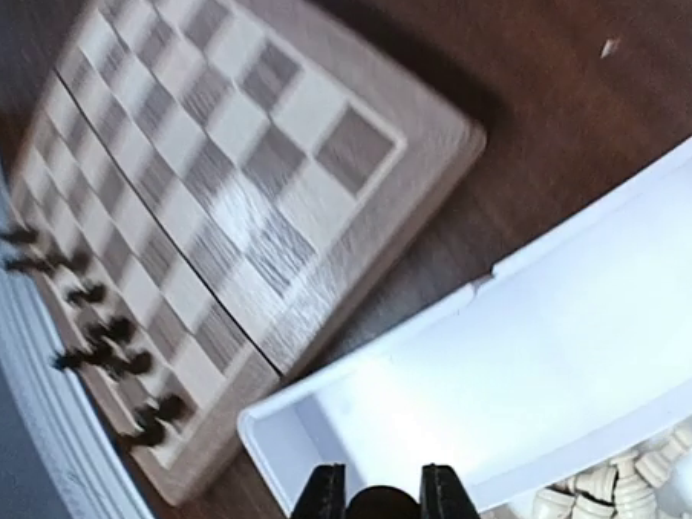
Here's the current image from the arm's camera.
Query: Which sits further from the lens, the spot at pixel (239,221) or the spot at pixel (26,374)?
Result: It's the spot at pixel (26,374).
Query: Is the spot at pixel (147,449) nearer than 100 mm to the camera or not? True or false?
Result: False.
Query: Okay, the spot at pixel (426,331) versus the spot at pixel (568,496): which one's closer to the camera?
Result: That's the spot at pixel (568,496).
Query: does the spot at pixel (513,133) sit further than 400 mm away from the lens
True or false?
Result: False.
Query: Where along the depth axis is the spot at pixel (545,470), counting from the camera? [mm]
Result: I'd say 188 mm.
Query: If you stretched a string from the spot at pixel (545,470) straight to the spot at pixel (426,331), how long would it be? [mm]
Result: They're about 81 mm apart.
